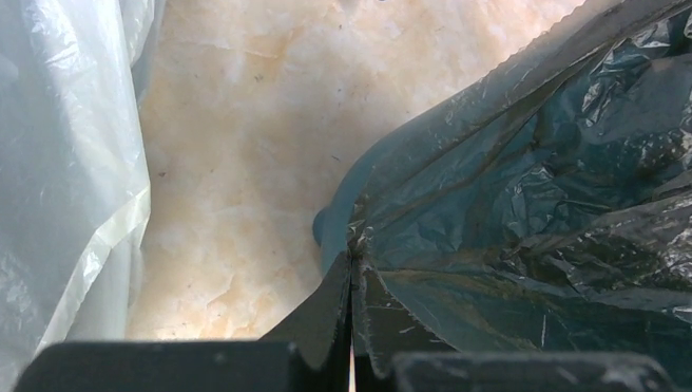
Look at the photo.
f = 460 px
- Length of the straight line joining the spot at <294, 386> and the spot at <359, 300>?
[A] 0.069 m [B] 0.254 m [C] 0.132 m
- A
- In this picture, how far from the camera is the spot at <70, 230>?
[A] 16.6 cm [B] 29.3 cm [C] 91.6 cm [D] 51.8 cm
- A
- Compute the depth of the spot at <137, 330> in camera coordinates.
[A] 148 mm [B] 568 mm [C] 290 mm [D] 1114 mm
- C
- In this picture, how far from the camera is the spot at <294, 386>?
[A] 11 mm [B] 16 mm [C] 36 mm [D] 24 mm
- C
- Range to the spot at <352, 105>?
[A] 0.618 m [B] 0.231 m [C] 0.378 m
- C
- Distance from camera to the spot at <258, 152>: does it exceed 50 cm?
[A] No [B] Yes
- A
